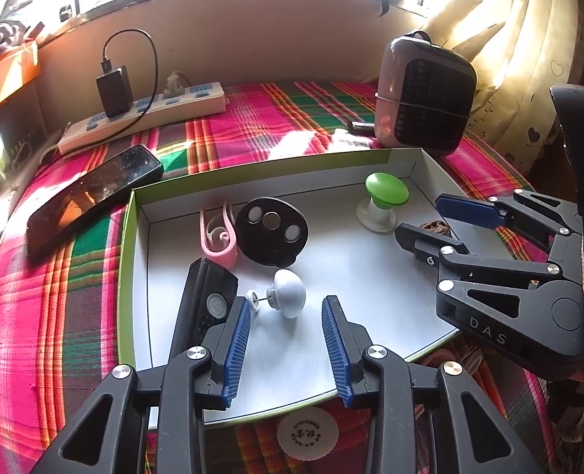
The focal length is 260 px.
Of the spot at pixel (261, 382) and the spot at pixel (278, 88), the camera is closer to the spot at pixel (261, 382).
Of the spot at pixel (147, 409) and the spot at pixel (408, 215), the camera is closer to the spot at pixel (147, 409).
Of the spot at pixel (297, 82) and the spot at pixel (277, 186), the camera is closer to the spot at pixel (277, 186).
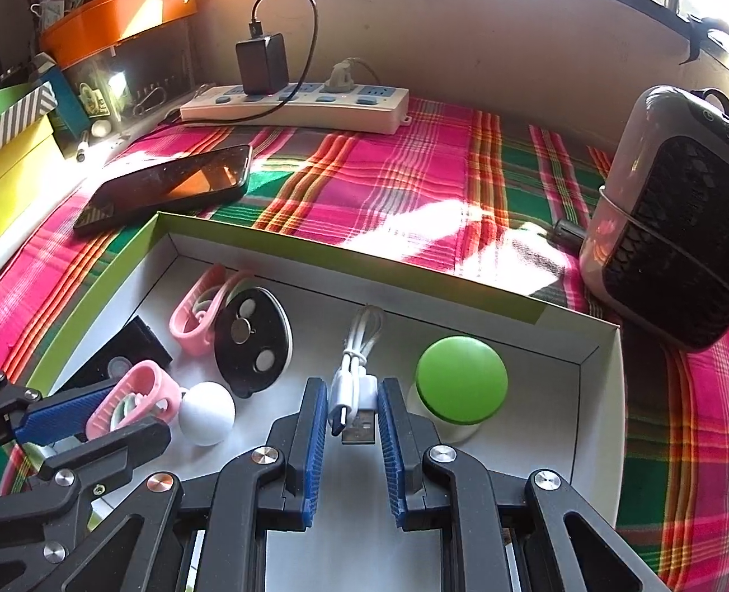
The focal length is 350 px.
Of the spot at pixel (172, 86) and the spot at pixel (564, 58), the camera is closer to the spot at pixel (564, 58).
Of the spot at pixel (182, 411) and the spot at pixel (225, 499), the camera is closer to the spot at pixel (225, 499).
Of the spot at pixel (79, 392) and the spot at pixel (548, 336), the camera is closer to the spot at pixel (79, 392).
